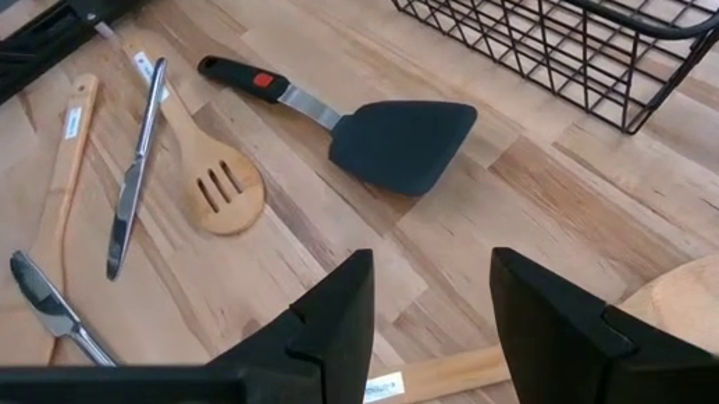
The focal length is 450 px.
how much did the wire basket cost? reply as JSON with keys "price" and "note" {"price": null, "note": "can't tell the price from a photo"}
Which of the black flat-headed turner at column 385, row 135 and the smaller slotted wooden spatula at column 219, row 179 sits nearer to my fingertips? black flat-headed turner
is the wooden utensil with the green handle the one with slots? There's no green handle here; the slotted utensil's handle is plain wood with a white sticker on it.
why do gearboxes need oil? Oil reduces friction and wear between the gear teeth and helps carry heat away.
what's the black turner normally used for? flipping food while cooking
